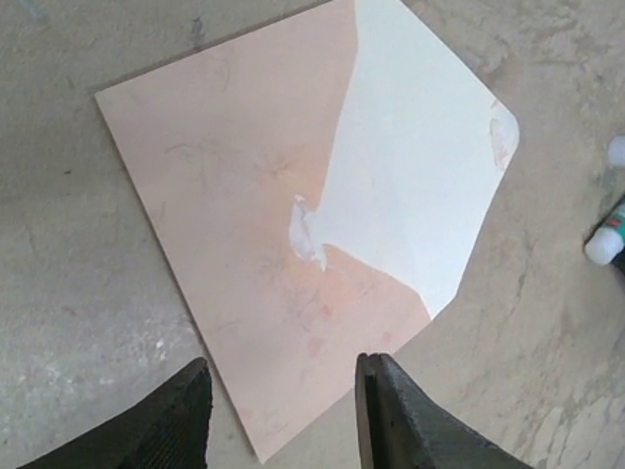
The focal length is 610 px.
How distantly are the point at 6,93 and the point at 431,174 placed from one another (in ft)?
0.598

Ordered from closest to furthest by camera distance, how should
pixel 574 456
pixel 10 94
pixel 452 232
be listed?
pixel 10 94, pixel 452 232, pixel 574 456

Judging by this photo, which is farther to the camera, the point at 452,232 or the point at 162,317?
the point at 452,232

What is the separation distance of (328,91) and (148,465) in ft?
0.607

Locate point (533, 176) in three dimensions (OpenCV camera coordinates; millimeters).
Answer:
(125, -32, 344)

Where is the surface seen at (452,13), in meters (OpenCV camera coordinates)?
(0.064, -0.101, 0.283)

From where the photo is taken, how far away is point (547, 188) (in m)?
0.354

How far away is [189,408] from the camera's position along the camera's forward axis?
113 millimetres

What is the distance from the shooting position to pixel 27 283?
0.626 ft

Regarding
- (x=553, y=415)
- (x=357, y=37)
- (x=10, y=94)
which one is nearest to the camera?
(x=10, y=94)

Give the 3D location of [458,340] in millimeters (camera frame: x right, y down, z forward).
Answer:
(79, 58, 328)

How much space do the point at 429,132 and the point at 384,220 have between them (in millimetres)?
47

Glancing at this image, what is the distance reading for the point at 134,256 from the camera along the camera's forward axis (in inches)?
8.27

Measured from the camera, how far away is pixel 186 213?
21.7 centimetres

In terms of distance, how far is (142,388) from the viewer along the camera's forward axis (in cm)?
22.0

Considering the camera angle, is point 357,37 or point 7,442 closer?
point 7,442

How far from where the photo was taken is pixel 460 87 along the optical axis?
0.294 metres

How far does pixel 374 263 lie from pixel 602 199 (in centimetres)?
20.4

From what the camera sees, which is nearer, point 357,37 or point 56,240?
point 56,240

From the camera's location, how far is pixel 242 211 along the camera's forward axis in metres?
0.230

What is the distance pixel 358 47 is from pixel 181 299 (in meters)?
0.123

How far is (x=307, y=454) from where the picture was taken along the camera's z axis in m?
0.274

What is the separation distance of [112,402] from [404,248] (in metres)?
0.145
